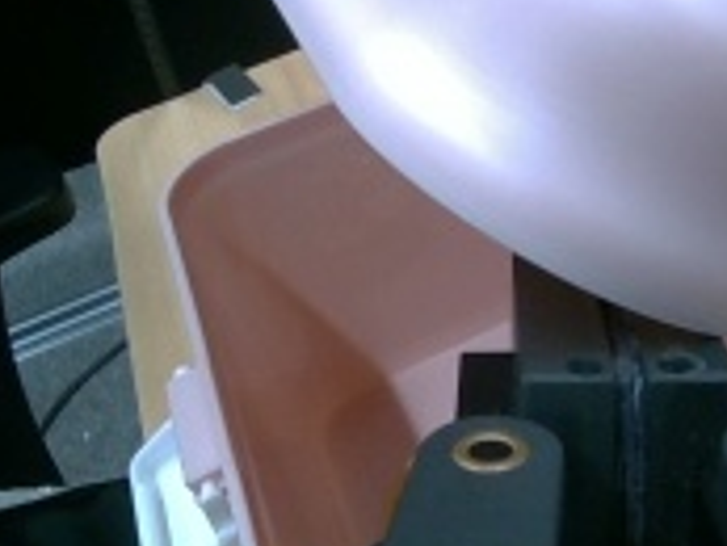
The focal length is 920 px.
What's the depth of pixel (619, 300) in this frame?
8.2 centimeters or so.
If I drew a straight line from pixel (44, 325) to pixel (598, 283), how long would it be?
I get 129.3 centimeters.
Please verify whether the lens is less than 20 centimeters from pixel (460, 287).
no
